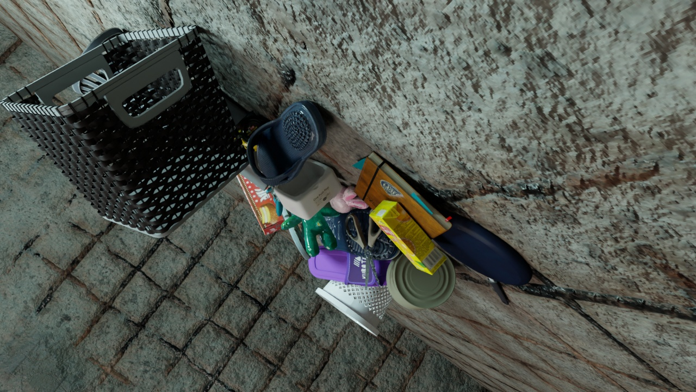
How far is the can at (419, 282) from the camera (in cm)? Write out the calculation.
Edge pixels: (386, 282), (455, 282)
True size ≈ 14.0 cm
Size in the image = 455 − 386 = 69 px
Focal length ≈ 500 px
Depth = focal length × true size / size in the image = 500 × 14.0 / 69 = 101.4 cm
